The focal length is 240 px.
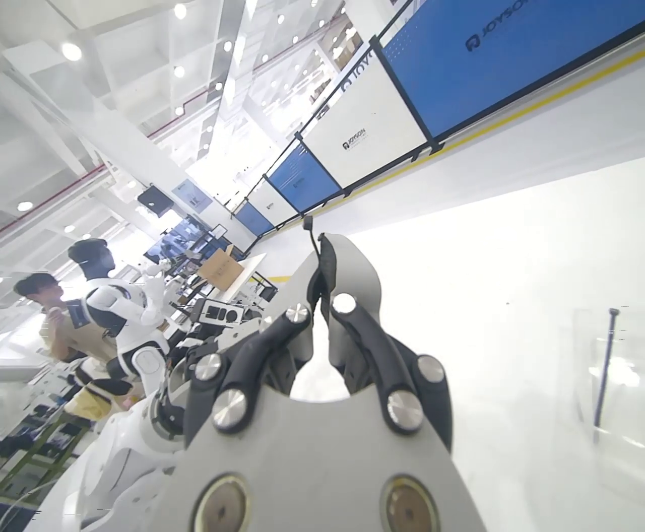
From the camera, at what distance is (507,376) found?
0.23 meters

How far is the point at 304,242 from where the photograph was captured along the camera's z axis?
309.6cm

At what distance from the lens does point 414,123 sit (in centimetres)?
224.4

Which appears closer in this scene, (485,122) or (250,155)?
(485,122)

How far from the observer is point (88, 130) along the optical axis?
12.498 feet

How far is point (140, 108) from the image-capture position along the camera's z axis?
4.97 meters

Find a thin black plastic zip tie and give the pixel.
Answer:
(308, 226)

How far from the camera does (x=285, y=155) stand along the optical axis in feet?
11.03

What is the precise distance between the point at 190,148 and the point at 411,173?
6022 millimetres

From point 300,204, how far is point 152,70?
427.9 cm

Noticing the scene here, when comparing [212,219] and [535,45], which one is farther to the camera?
[212,219]

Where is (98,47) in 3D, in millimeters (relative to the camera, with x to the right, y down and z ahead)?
(-3937, -3579, 3802)

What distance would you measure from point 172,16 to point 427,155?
554.3cm

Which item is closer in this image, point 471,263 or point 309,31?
point 471,263

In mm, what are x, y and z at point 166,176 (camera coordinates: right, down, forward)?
(-3147, -1560, 4402)

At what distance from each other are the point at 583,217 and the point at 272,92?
288.67 inches

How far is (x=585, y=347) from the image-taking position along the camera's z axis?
0.681ft

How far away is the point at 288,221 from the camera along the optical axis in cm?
463.6
